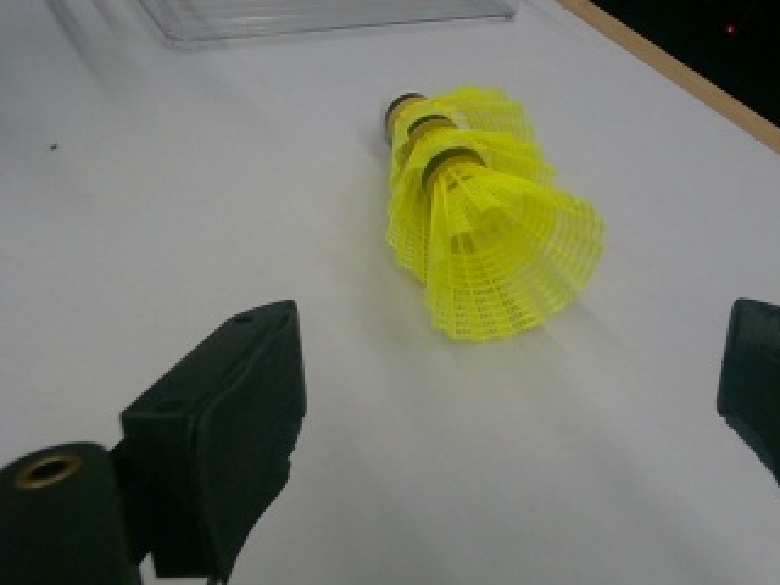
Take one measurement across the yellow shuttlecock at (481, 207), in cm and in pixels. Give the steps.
Physical size ≈ 9.0 cm
Edges: (431, 117), (542, 317)
Size in the image = √((542 − 431)² + (317 − 117)²) = 229 px
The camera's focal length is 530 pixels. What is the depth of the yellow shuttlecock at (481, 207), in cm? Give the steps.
Depth = focal length × physical size / size in the image = 530 × 9.0 / 229 = 20.8 cm
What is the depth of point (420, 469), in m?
0.160
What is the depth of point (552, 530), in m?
0.158
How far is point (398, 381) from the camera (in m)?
0.178
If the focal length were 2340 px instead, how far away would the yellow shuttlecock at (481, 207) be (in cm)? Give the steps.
Depth = focal length × physical size / size in the image = 2340 × 9.0 / 229 = 92.0 cm
